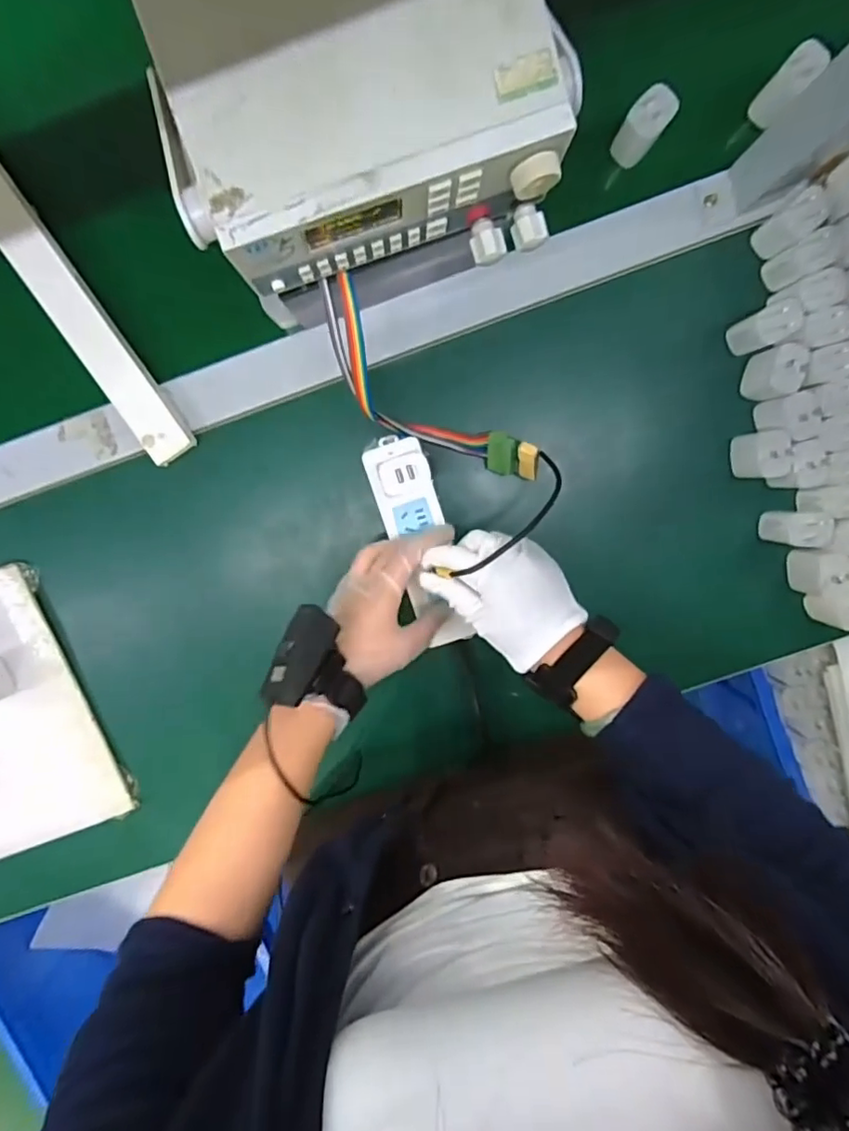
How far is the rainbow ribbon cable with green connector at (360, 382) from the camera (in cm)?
49.6
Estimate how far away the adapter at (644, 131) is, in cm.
50.2
